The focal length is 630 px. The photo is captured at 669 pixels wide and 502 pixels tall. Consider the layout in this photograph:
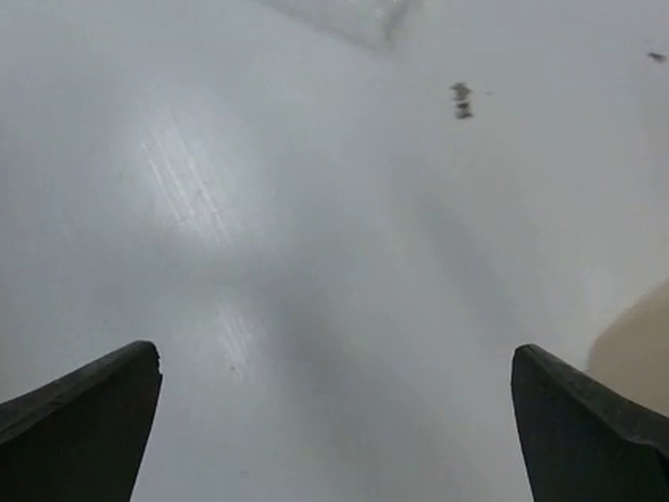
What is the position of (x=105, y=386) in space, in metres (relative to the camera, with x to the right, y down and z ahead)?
(-0.043, 0.026, 0.118)

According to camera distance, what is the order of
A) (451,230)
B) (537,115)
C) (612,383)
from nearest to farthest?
(612,383) < (451,230) < (537,115)

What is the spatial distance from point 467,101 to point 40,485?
0.405 m

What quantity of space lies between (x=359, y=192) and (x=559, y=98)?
17.1 cm

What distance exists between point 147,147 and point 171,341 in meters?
0.130

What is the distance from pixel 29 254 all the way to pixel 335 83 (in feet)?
0.746

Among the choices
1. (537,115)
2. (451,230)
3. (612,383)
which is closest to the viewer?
(612,383)

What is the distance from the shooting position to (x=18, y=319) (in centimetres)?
36.8

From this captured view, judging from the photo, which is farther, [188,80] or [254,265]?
[188,80]

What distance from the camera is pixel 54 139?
0.408m

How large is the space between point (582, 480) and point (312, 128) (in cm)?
35.4

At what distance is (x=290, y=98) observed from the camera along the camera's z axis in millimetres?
434

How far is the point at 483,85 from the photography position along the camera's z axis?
453mm

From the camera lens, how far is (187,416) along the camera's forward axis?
35.8 cm

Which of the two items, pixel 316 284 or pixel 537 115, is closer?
pixel 316 284

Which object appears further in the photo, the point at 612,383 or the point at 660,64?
the point at 660,64

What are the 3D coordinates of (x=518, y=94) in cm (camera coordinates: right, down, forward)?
(13.4, -11.3, 45.3)

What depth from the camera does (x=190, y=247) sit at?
39.2 cm

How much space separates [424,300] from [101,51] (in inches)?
10.80

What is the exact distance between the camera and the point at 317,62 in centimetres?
44.6

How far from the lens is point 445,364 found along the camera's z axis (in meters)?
0.382

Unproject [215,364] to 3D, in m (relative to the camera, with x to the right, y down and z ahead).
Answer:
(-0.070, 0.067, 0.370)

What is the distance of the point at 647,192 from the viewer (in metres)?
0.437
